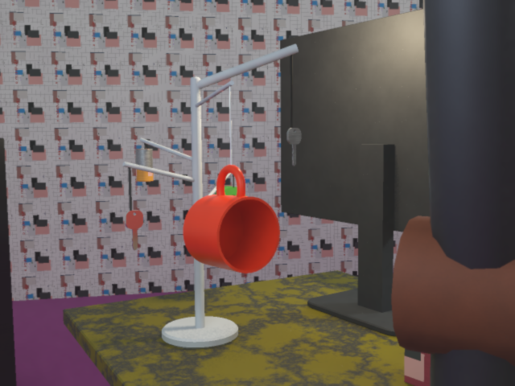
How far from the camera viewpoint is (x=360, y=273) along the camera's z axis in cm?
101.1

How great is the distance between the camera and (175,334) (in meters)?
0.86

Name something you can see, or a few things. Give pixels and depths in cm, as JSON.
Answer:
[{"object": "key", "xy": [294, 140], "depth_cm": 87.3}]

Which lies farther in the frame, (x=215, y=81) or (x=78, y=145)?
(x=78, y=145)

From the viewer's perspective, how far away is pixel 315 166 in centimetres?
112.8

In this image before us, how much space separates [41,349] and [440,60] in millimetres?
3014

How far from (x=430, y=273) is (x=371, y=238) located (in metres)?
0.63

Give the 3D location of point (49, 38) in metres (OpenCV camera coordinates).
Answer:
(-1.290, -0.961, 3.764)

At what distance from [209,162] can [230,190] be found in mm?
3011

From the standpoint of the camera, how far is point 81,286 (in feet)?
12.93

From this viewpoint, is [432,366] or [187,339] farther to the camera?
[187,339]

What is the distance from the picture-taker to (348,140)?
1053 mm

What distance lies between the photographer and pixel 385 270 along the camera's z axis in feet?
3.19

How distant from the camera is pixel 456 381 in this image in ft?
1.21

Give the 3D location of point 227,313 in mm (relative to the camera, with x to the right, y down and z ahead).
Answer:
(-51, 201, 1016)

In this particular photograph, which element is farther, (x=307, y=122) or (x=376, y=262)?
(x=307, y=122)

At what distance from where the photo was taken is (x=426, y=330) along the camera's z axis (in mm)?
367

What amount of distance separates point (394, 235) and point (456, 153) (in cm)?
407.6
